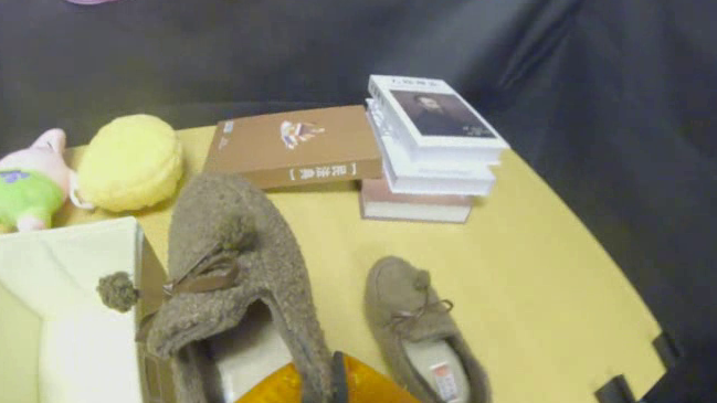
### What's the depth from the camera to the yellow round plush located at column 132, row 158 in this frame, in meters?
The yellow round plush located at column 132, row 158 sits about 0.439 m away.

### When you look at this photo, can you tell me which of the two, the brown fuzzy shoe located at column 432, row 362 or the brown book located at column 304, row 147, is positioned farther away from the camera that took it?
Probably the brown book.

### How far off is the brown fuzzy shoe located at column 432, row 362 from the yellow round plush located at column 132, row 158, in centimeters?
Roughly 46.6 cm.

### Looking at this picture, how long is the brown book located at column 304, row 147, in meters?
It's about 0.270 m long.

